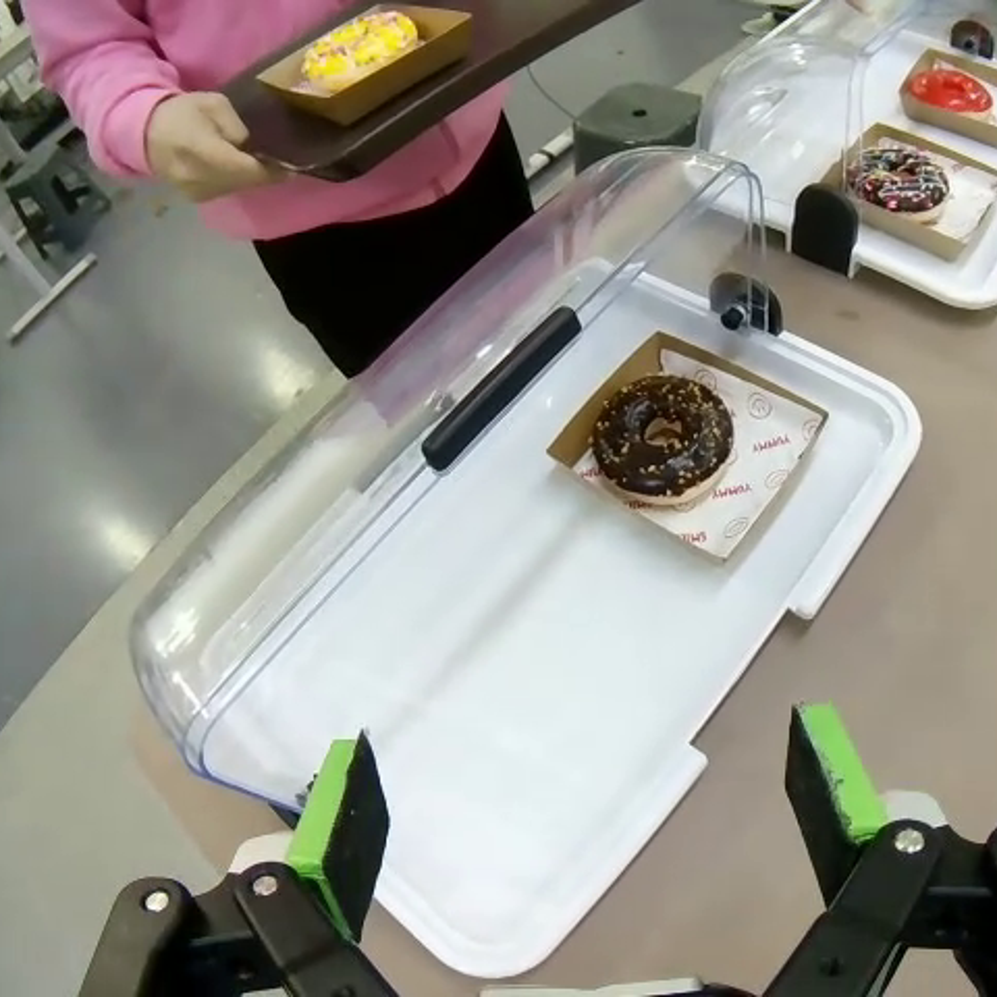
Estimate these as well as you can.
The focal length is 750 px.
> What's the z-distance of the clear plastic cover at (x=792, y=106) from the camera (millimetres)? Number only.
503
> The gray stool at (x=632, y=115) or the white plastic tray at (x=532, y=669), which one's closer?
white plastic tray
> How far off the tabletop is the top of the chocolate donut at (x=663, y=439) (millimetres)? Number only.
37
